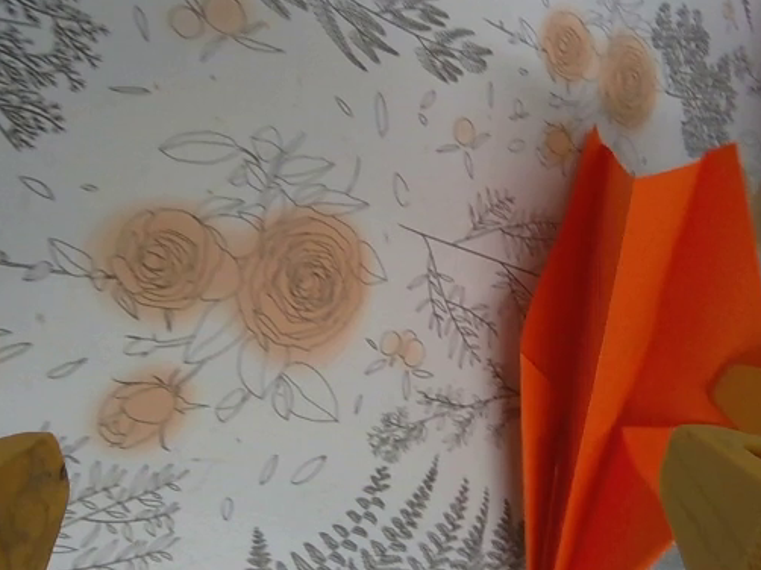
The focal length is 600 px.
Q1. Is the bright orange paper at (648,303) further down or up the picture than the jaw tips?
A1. Up.

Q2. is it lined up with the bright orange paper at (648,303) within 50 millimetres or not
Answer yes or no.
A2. No.

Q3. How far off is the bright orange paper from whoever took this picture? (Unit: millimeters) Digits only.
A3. 208

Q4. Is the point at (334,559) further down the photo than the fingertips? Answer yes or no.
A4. Yes.

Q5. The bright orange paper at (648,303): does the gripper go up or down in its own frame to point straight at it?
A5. down

